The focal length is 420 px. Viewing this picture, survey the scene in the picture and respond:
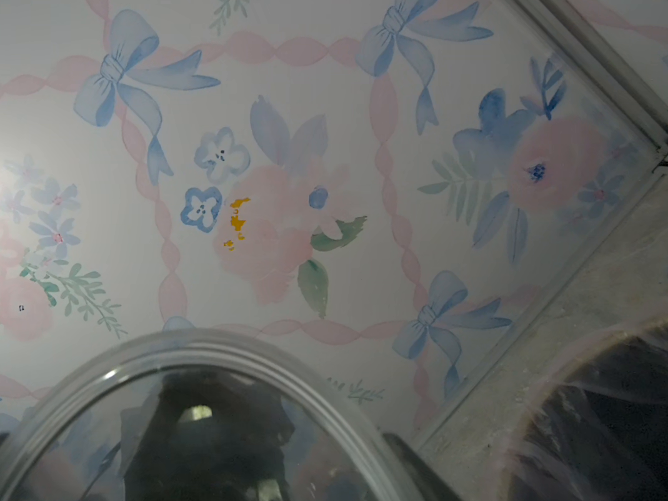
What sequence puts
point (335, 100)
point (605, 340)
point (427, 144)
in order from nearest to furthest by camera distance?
1. point (605, 340)
2. point (335, 100)
3. point (427, 144)

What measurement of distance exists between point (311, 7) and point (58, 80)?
1.119 ft

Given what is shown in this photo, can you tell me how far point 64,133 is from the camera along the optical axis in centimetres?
45.6

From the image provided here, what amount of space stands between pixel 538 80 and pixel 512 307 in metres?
0.318

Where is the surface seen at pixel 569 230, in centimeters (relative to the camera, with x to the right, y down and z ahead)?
(33.3, -3.4, 77.1)

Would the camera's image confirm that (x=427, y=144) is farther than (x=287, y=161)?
Yes

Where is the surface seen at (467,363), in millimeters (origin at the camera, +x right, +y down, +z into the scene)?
(193, 164, 772)

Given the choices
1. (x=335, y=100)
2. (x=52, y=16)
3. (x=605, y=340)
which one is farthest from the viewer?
(x=335, y=100)

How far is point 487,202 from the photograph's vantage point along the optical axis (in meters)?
0.715

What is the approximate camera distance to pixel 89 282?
1.701 feet

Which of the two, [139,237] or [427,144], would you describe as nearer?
[139,237]

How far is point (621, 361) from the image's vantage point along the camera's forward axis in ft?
1.024

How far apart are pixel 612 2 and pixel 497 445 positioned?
0.537 meters

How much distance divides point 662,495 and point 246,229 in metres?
0.430

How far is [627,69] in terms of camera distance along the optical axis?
686 millimetres

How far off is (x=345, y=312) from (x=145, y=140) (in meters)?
0.378

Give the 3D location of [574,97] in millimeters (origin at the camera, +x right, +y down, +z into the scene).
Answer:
(322, -208, 714)

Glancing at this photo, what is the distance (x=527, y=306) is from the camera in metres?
0.780

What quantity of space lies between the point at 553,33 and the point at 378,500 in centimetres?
70.0

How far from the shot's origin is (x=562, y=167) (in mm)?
739

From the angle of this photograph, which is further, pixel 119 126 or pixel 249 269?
pixel 249 269

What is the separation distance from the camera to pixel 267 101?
555mm

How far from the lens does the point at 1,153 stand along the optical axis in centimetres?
43.2
